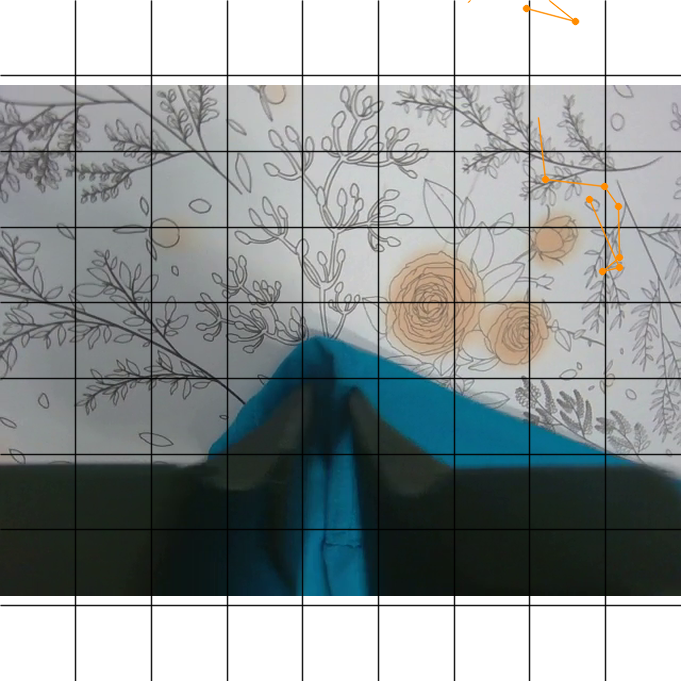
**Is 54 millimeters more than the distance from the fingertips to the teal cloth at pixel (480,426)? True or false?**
False.

